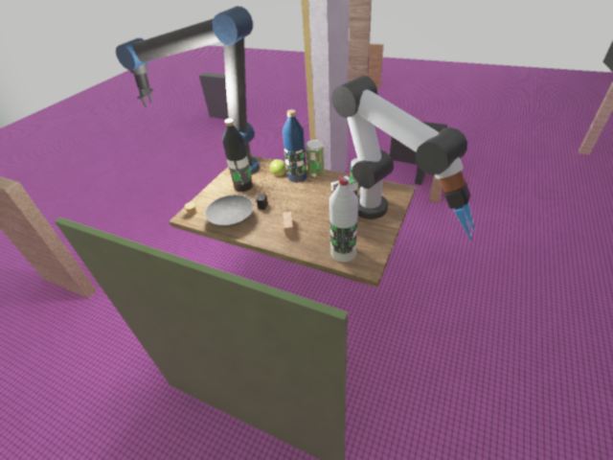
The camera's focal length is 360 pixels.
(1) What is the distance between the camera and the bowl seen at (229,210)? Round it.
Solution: 1.5 m
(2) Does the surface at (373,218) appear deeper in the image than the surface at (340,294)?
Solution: no
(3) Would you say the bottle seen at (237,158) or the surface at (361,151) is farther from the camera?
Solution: the bottle seen at (237,158)
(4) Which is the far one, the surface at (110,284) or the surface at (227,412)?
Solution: the surface at (227,412)
